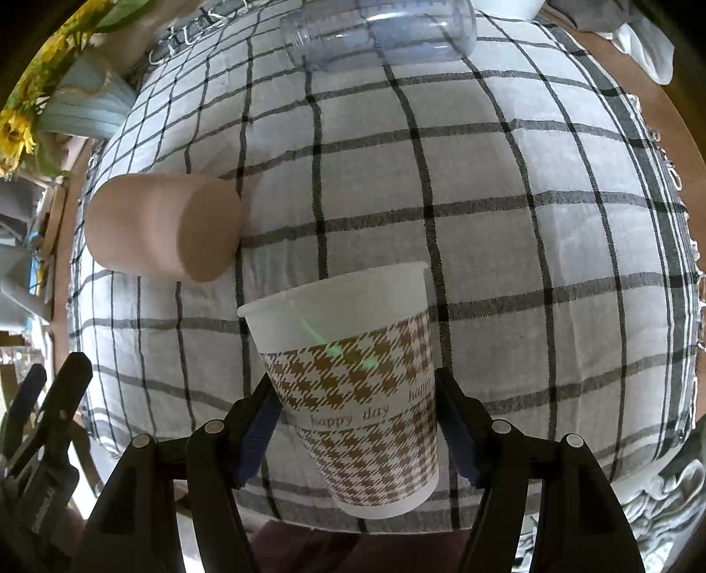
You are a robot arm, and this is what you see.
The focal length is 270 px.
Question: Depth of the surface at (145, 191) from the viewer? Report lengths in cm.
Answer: 10.4cm

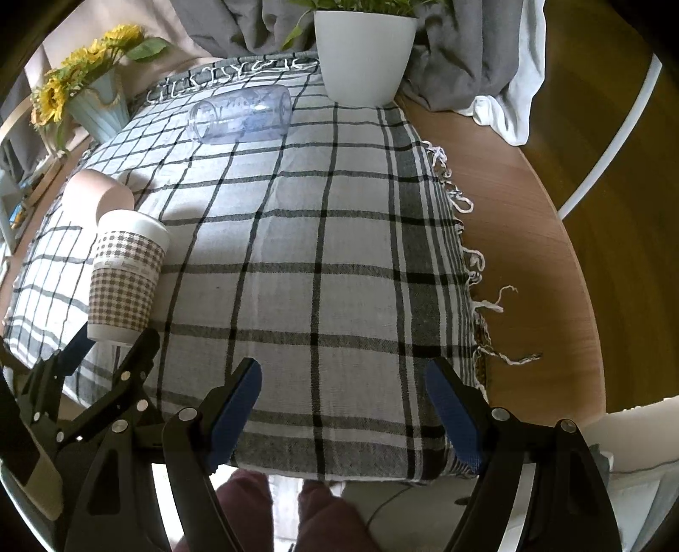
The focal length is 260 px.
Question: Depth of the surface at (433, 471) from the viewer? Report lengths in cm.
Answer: 13.3cm

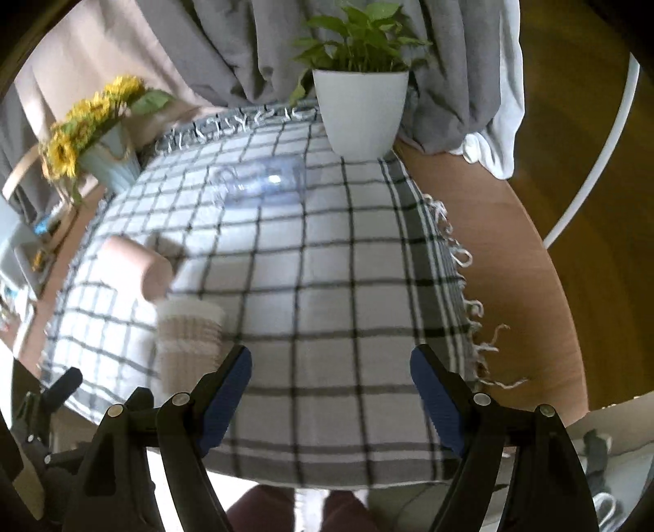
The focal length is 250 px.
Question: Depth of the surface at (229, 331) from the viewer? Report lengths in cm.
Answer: 23.9cm

